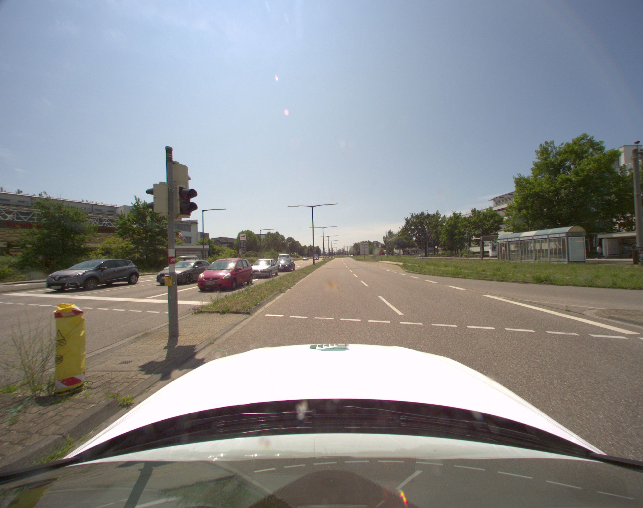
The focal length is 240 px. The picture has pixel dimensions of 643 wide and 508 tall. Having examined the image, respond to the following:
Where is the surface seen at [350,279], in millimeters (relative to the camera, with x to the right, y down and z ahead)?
(1602, 1747, 15542)

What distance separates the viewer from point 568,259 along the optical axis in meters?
18.7

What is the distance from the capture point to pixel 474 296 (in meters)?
8.71

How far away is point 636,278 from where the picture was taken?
33.3 ft

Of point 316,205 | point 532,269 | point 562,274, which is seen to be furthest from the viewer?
point 316,205

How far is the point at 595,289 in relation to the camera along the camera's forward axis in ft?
31.7

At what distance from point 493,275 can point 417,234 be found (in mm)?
59718

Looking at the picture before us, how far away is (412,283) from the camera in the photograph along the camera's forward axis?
12.9 meters

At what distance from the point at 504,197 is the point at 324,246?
4616 centimetres

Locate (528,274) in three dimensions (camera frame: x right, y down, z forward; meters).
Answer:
(12.49, 1.34, 14.88)

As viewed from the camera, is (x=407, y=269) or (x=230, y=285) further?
(x=407, y=269)

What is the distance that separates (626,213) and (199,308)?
157 ft

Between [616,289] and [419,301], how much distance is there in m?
8.46

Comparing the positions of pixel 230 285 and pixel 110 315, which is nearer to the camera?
pixel 110 315

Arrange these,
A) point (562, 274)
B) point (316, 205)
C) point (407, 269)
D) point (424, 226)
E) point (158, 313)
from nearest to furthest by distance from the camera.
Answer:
point (158, 313)
point (562, 274)
point (407, 269)
point (316, 205)
point (424, 226)

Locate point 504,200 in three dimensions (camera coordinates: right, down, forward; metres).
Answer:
(44.33, -12.72, 59.84)

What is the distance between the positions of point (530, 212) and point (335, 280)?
33.6 metres

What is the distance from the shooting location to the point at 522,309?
6.55 m

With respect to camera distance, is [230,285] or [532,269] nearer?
[230,285]

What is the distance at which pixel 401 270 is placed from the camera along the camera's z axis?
81.2ft

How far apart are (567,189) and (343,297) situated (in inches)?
1379

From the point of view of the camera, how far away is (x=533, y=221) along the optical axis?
33314 mm

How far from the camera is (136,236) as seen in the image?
3667 centimetres
